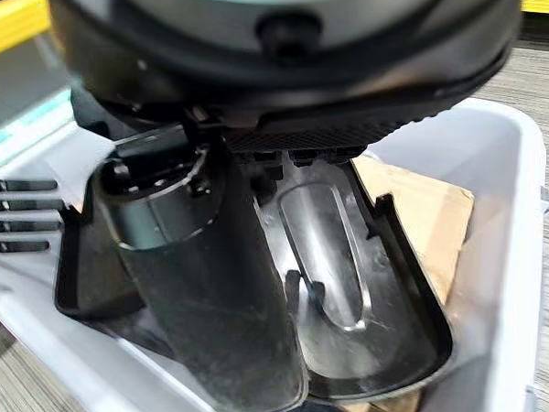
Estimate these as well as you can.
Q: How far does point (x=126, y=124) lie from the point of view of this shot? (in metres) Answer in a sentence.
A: Relative to the camera, point (x=126, y=124) sits at a depth of 0.064 m.
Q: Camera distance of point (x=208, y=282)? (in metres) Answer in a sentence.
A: From the viewpoint of this photo, point (x=208, y=282) is 0.066 m away.
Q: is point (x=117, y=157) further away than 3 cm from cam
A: Yes
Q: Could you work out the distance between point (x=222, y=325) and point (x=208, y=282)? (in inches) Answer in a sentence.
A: In the real scene, point (x=222, y=325) and point (x=208, y=282) are separated by 0.6 in, point to point.
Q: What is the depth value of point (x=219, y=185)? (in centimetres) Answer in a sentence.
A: From the viewpoint of this photo, point (x=219, y=185) is 6.2 cm away.
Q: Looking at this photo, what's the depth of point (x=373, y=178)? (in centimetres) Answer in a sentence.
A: Looking through the camera, point (x=373, y=178) is about 33.6 cm away.
